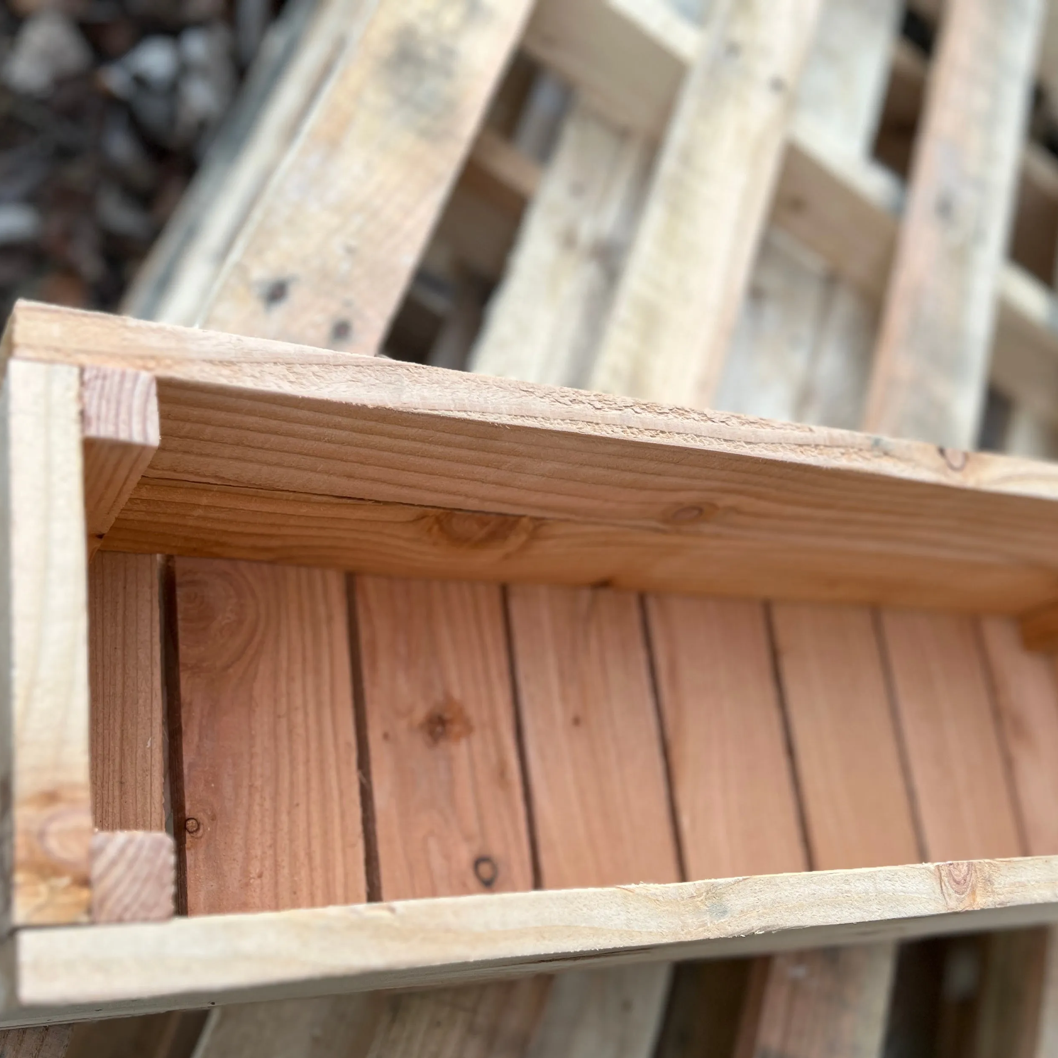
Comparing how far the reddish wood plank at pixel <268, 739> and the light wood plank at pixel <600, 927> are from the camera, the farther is the reddish wood plank.
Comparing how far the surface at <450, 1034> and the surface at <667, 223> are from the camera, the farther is the surface at <667, 223>.
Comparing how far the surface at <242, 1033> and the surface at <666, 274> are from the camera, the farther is the surface at <666, 274>.
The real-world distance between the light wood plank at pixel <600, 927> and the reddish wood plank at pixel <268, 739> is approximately 257 mm.
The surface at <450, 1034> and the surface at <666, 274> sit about 570 mm from each other.
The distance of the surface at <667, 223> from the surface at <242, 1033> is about 651 mm.
